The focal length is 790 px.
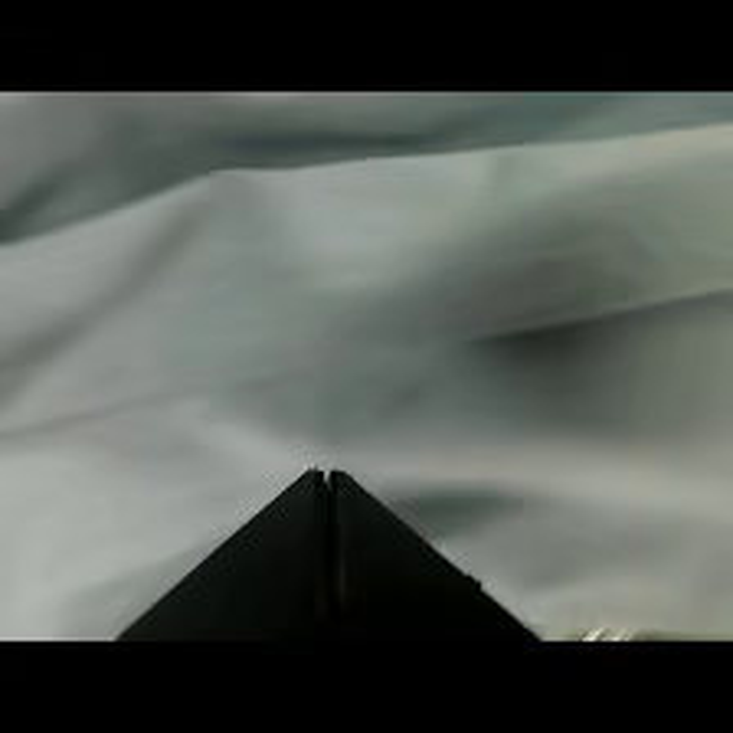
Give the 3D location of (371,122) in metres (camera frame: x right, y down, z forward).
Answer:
(0.009, -0.077, 0.236)

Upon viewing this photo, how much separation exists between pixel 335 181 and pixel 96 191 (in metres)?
0.07

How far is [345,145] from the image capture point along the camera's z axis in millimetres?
233

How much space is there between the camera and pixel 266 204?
22.6 centimetres

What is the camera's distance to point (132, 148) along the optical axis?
193 millimetres

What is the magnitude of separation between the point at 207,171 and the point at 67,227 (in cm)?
4.0

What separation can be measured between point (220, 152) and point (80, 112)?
39mm

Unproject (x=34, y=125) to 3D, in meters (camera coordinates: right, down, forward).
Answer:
(-0.070, -0.058, 0.179)

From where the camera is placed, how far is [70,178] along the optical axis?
188 millimetres

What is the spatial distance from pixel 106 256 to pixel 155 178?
24 mm

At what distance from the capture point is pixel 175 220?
0.21m

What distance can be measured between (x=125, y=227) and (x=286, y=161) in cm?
5.1

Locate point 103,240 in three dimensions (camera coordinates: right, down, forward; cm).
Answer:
(-6.0, -3.5, 19.8)

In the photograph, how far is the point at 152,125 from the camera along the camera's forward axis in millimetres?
194

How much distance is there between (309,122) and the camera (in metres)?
0.22

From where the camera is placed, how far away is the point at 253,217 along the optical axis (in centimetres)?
22.5

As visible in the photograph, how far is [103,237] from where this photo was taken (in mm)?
197
